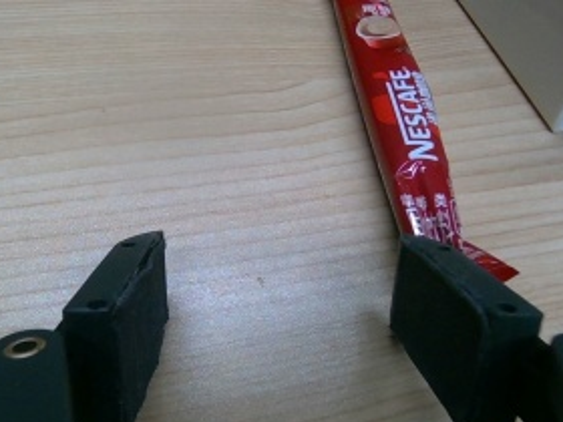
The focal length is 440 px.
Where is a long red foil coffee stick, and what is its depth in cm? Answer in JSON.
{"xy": [395, 95], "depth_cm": 13.2}
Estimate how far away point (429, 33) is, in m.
0.175
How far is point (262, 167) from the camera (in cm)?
13.7
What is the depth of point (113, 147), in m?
0.138
